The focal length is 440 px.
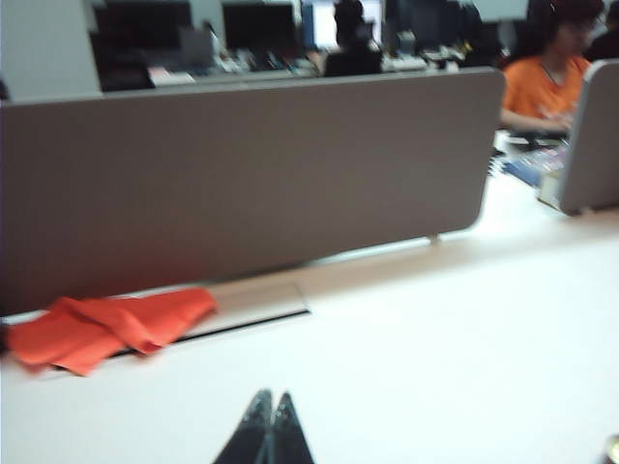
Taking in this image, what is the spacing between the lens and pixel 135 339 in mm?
630

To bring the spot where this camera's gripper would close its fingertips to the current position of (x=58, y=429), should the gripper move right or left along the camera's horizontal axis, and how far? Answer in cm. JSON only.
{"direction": "left", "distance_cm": 30.1}

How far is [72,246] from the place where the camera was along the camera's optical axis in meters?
0.67

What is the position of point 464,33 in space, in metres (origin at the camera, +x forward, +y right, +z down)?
(3.767, 1.254, -1.708)

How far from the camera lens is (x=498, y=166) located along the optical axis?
136.4 centimetres

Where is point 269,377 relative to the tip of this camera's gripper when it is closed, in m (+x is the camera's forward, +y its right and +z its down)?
(0.499, -0.056, 0.157)

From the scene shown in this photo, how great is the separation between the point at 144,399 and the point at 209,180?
1.068 ft

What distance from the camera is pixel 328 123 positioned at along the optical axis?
707 millimetres

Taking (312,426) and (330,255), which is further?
(330,255)

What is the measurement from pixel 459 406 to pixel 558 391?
0.435 ft

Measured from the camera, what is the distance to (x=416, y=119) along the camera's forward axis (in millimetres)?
756

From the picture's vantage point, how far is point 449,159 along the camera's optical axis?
817mm

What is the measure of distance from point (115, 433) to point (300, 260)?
0.41 metres

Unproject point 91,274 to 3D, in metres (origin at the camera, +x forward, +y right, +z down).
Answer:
(0.702, -0.360, 0.065)

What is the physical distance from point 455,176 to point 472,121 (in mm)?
105

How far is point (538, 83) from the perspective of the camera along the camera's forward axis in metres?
1.96

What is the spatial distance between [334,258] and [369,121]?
0.29 m

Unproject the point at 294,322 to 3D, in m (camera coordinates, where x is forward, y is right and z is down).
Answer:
(0.697, -0.037, 0.142)

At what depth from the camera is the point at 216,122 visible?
649 mm

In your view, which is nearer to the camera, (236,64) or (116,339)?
(116,339)

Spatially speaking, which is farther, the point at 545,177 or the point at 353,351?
the point at 545,177

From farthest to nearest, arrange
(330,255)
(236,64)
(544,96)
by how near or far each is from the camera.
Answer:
(236,64) → (544,96) → (330,255)

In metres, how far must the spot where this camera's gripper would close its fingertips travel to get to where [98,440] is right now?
0.52

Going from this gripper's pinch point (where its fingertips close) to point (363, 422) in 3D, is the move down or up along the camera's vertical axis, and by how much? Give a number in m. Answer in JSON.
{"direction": "down", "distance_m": 0.188}

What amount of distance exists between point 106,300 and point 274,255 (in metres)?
0.28

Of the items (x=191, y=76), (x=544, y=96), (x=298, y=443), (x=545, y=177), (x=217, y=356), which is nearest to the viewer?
(x=298, y=443)

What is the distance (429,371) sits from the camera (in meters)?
0.60
